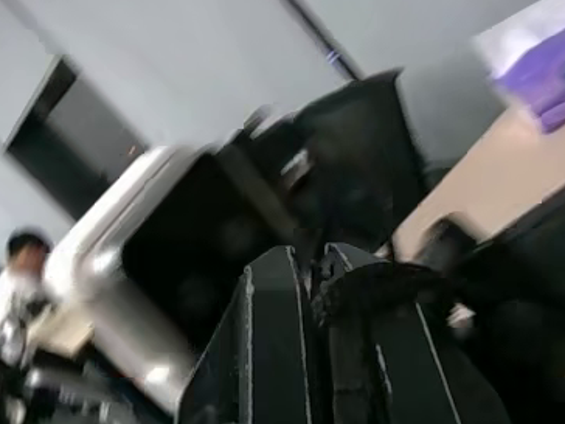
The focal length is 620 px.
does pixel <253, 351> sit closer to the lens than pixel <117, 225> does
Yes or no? yes
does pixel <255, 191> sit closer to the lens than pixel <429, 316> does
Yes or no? no
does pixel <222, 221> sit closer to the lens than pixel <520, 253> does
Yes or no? no
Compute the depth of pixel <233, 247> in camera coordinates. approx. 14.4cm
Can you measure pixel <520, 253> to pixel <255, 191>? approx. 6.2cm
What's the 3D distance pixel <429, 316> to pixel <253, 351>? approx. 2.3cm
